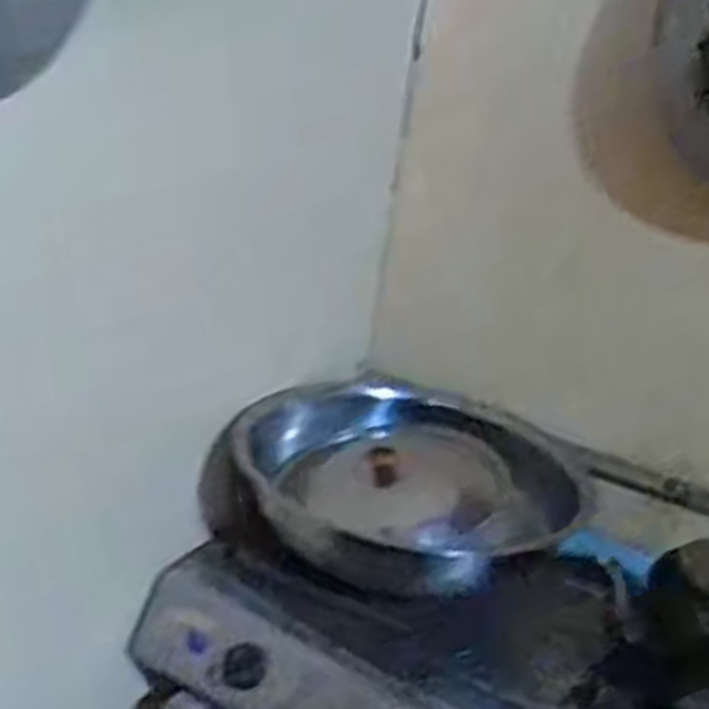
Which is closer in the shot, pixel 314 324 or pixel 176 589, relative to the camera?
pixel 176 589

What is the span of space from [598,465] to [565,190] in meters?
0.43

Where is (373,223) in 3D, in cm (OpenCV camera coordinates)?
(2.5, -17.0, 152.4)

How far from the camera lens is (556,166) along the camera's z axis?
62.59 inches

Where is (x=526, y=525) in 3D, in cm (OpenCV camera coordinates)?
(18.8, 18.7, 130.4)

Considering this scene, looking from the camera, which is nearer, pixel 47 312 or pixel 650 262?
pixel 47 312

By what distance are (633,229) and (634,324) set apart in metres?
0.19

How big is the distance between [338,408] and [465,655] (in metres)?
0.36

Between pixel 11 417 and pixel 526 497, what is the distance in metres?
0.63

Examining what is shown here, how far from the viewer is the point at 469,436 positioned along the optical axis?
136.3 centimetres

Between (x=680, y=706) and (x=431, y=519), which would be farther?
(x=431, y=519)

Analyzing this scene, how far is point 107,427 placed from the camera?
4.758ft

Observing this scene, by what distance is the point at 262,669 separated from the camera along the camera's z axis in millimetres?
1231

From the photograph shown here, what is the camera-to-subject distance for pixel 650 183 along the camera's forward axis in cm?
144.6

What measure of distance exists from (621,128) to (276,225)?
446mm

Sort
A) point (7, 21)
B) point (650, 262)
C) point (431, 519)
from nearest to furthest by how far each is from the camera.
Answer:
1. point (7, 21)
2. point (431, 519)
3. point (650, 262)

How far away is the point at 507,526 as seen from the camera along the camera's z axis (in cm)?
129.7

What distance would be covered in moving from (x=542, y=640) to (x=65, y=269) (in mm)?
718

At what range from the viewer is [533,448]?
4.490 ft

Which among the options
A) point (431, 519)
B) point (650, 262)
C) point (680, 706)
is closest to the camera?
point (680, 706)

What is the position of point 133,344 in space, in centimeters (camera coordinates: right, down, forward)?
(-28.2, -1.3, 147.5)

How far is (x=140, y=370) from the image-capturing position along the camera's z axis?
4.869ft

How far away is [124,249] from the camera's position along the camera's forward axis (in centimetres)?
147.8
